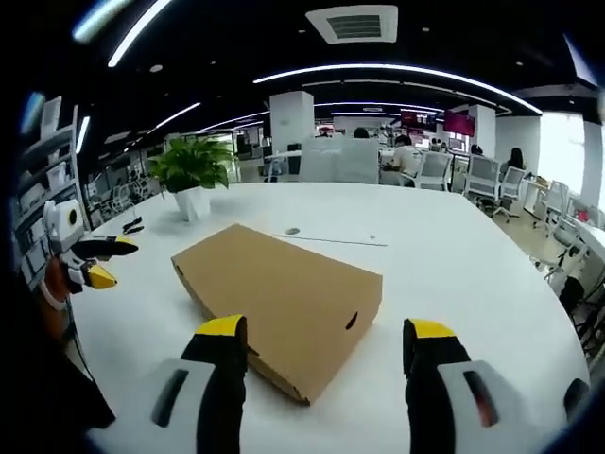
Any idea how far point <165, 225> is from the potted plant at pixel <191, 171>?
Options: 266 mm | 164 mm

266 mm

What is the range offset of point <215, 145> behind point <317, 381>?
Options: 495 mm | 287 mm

495 mm

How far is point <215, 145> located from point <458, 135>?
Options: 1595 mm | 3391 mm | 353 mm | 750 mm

3391 mm

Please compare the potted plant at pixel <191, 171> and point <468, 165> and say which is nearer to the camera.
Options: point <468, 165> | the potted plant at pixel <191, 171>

the potted plant at pixel <191, 171>

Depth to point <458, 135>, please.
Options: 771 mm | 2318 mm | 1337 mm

2318 mm

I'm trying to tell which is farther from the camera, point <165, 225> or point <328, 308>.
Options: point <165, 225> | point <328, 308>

point <165, 225>

